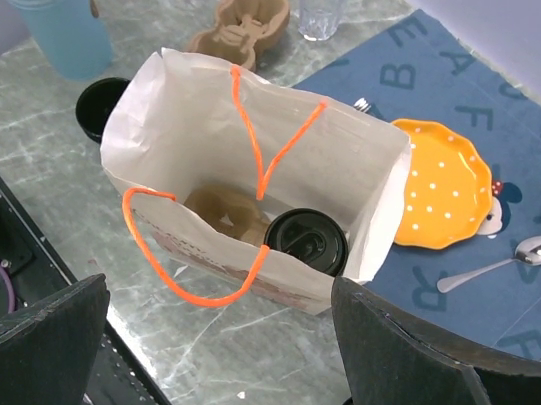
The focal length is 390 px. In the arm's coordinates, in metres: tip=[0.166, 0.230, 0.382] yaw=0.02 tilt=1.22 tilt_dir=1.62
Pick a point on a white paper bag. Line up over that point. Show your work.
White paper bag: at (194, 120)
Spot straight below the gripper: (246, 350)
Gap right in the image ≈ -0.044 m
Gap up in the image ≈ 0.203 m
Image right, in the arm's axes = (cos(yaw), sin(yaw)) = (cos(0.02), sin(0.02)) = (1.000, 0.020)
Image up, in the arm's axes = (-sin(yaw), cos(yaw)) = (-0.020, 1.000)
Move = gap right * image right + gap up * image up = -0.044 * (1.000, 0.020) + 0.203 * (-0.020, 1.000) = (-0.048, 0.202) m
Target = tip + move = (0.166, 0.230) + (-0.048, 0.202) = (0.118, 0.432) m
Length of the move = sqrt((-0.048)^2 + 0.202^2) = 0.208 m
Lined up to begin with (within 0.02 m)? 0.208 >= 0.02, so no
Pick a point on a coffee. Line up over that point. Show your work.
Coffee: at (306, 240)
Spot straight below the gripper: (246, 350)
Gap right in the image ≈ 0.066 m
Gap up in the image ≈ 0.104 m
Image right, in the arm's axes = (cos(yaw), sin(yaw)) = (cos(0.02), sin(0.02)) = (1.000, 0.020)
Image up, in the arm's axes = (-sin(yaw), cos(yaw)) = (-0.020, 1.000)
Move = gap right * image right + gap up * image up = 0.066 * (1.000, 0.020) + 0.104 * (-0.020, 1.000) = (0.064, 0.105) m
Target = tip + move = (0.166, 0.230) + (0.064, 0.105) = (0.230, 0.335) m
Length of the move = sqrt(0.064^2 + 0.105^2) = 0.123 m
Lined up to begin with (within 0.02 m)? 0.123 >= 0.02, so no
